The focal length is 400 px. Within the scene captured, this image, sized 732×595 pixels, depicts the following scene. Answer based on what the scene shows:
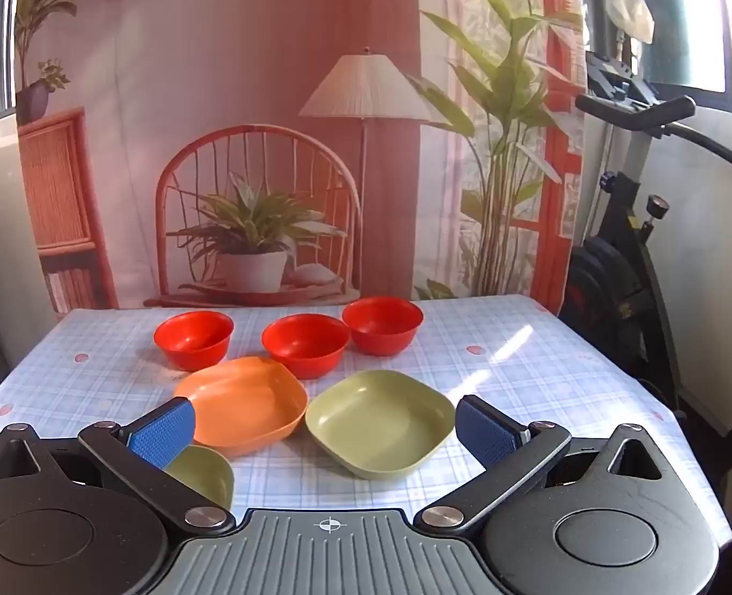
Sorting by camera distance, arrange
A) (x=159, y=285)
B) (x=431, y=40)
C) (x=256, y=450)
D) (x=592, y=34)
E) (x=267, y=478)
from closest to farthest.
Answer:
(x=267, y=478)
(x=256, y=450)
(x=431, y=40)
(x=159, y=285)
(x=592, y=34)

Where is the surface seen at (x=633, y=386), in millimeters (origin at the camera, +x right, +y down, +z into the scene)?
(425, 135, 523)

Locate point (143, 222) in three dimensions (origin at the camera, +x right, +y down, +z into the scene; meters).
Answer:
(-0.456, -0.159, 0.734)

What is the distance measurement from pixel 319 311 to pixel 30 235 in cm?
116.0

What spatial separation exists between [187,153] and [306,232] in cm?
28.7

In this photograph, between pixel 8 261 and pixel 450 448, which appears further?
pixel 8 261

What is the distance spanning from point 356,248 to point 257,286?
0.222 meters

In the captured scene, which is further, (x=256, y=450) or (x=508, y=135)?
(x=508, y=135)

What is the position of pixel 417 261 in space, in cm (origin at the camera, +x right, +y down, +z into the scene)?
(11.2, -7.8, 86.7)

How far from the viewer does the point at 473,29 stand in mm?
647

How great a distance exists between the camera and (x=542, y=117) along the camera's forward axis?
74.2 cm

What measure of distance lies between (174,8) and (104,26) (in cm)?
15.4

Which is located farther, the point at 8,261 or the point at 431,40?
the point at 8,261

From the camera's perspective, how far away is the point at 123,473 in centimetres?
6.2

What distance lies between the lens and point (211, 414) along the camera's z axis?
45.4cm

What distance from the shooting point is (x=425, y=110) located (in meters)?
0.716

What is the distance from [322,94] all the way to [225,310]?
0.443 m

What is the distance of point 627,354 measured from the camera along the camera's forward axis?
2.680 ft

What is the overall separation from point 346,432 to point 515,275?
2.037 ft

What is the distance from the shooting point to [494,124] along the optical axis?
0.743m

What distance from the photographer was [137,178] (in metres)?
0.692

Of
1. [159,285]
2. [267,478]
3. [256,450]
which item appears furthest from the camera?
[159,285]

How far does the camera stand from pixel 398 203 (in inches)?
31.56
